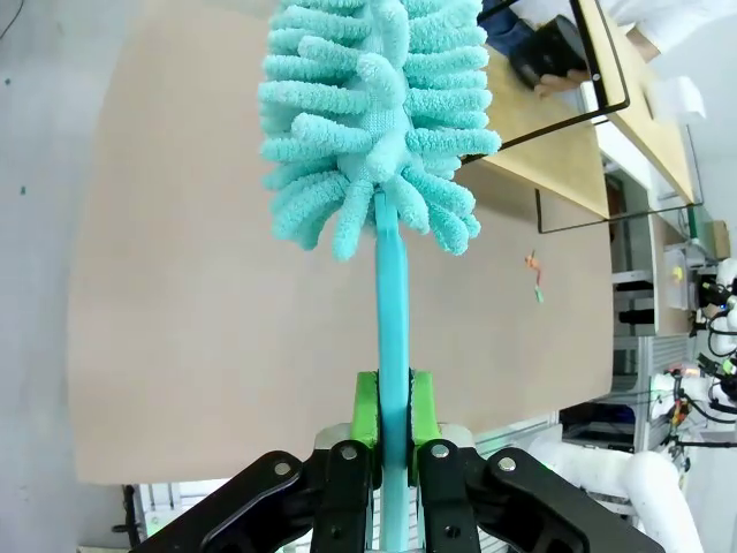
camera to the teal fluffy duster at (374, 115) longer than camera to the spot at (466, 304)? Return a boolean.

False

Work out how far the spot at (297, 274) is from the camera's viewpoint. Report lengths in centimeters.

51.0 cm

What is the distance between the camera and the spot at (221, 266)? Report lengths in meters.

0.454 m

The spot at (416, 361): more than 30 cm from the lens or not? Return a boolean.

True

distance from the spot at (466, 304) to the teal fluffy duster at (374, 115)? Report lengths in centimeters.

59.9 cm

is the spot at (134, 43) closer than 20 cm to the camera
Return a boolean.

False

